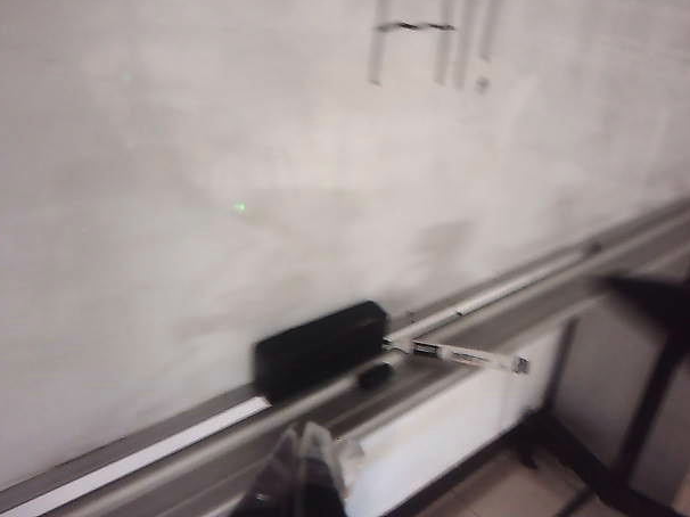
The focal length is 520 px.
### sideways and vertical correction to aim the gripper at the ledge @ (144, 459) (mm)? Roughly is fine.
145 mm to the left, 252 mm down

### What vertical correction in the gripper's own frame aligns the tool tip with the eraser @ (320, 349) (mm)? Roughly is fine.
215 mm down

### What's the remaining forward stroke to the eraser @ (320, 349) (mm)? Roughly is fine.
281 mm

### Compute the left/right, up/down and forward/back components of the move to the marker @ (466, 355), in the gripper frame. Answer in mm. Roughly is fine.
123 mm to the right, 260 mm down, 326 mm forward

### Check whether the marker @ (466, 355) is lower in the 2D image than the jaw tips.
no

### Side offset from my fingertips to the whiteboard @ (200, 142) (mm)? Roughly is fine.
84 mm to the left

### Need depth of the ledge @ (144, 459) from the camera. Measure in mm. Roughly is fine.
391 mm

